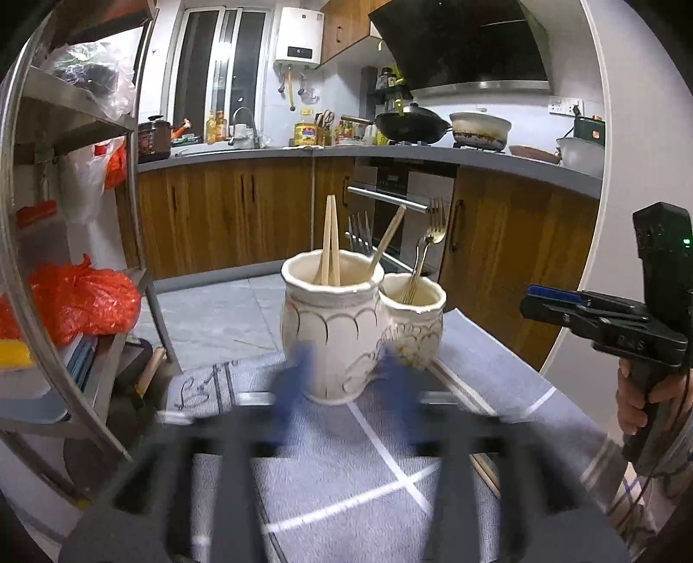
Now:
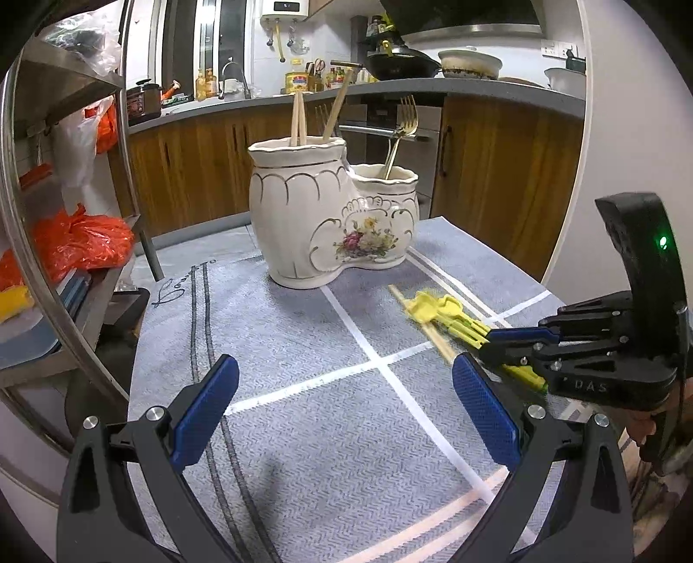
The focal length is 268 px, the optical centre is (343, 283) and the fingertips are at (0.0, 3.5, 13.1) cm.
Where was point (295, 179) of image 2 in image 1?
[335, 320]
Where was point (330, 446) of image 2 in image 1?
[368, 553]
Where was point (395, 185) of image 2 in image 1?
[426, 313]
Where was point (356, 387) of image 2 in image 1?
[387, 505]
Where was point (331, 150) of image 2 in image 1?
[371, 292]
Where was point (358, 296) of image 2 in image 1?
[384, 414]
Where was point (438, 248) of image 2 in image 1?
[455, 352]
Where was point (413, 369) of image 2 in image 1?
[435, 485]
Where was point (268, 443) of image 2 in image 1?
[316, 554]
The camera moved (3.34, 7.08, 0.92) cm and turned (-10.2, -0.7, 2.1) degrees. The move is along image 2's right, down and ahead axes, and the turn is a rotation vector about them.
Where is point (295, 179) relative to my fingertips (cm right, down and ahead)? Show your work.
In image 1: (335, 320)
Lens distortion: too large to triangulate
Depth: about 18.9 cm
Right of the camera: about -3.6 cm
Down from the camera: about -7.9 cm
Offset = (right, down, depth) - fingertips = (-3.6, -7.9, 18.9) - (0.0, 3.5, 13.1) = (-3.6, -11.4, 5.8) cm
Between the fingers? no
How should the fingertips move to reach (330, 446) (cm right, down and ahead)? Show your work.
In image 1: (368, 553)
Lens distortion: too large to triangulate
Depth: about 13.3 cm
Right of the camera: about -0.7 cm
Down from the camera: about 9.4 cm
Offset = (right, down, depth) - fingertips = (-0.7, 9.4, 13.3) - (0.0, 3.5, 13.1) = (-0.7, 5.9, 0.2) cm
Between the fingers? no
